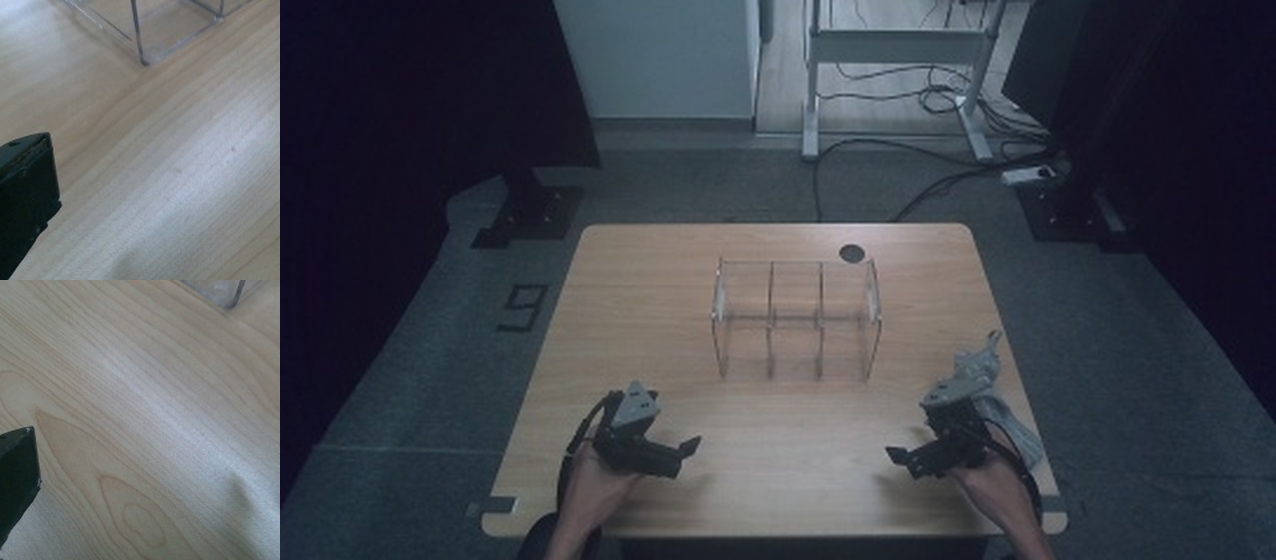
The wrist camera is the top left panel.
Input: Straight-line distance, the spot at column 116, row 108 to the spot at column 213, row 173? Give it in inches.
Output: Roughly 3.0 in.
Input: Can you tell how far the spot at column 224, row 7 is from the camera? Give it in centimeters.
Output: Roughly 23.9 cm.
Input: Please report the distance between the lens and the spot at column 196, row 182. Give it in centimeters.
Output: Roughly 15.7 cm.
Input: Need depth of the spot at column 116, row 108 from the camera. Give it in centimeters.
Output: Roughly 19.2 cm.
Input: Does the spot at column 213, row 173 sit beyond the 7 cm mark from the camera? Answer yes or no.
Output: Yes.
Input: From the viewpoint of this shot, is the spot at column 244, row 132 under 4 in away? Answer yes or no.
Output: No.
